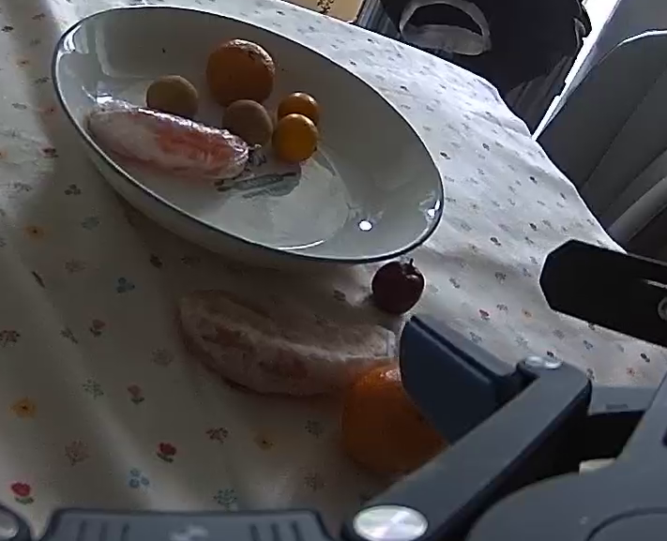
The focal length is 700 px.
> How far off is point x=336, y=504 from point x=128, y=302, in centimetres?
10.9
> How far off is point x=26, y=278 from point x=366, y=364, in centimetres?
13.1
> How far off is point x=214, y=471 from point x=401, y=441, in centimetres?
6.5
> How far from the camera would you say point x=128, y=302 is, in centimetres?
25.7
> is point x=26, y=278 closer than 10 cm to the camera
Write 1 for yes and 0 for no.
0
